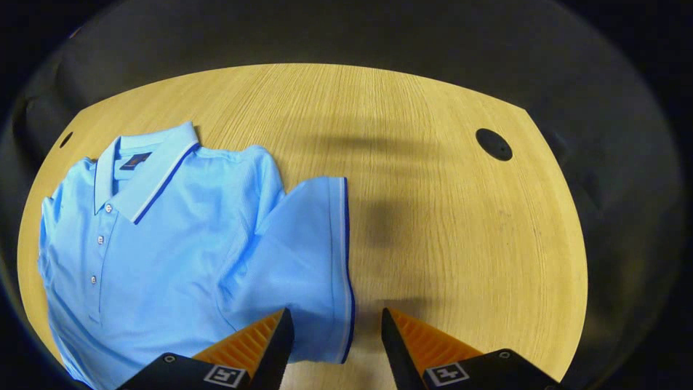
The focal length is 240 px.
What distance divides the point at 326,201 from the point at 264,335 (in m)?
0.105

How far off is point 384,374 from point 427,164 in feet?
0.595

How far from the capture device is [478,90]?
0.278m

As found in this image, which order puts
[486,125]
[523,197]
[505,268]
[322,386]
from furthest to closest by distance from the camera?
[486,125] > [523,197] > [505,268] > [322,386]

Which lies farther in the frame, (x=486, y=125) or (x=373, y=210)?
(x=486, y=125)

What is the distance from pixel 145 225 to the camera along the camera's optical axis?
142 mm

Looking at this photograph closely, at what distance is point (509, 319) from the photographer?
12.0 cm

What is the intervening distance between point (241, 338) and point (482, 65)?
39.1 cm

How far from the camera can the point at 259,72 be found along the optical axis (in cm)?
26.0

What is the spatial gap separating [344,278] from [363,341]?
0.048 m

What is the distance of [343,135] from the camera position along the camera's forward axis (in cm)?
19.7

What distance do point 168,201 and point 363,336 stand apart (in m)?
0.191

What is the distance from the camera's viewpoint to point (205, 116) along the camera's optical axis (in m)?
0.207

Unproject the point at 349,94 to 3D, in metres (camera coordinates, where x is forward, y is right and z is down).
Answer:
(0.235, 0.005, -0.126)

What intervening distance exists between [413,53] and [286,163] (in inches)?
9.33

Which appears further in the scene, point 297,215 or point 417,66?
point 417,66

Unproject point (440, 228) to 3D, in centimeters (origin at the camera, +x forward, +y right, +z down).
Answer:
(15.7, 6.8, 2.6)

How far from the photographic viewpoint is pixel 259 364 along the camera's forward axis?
0.066 m

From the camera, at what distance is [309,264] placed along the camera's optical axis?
137 mm

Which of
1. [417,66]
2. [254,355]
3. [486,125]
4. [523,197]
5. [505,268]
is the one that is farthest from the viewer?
[417,66]

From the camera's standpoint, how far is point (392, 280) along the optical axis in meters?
0.135

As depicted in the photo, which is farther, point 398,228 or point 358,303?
point 398,228

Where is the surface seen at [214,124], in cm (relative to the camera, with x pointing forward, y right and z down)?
(20.0, -13.2, -8.5)
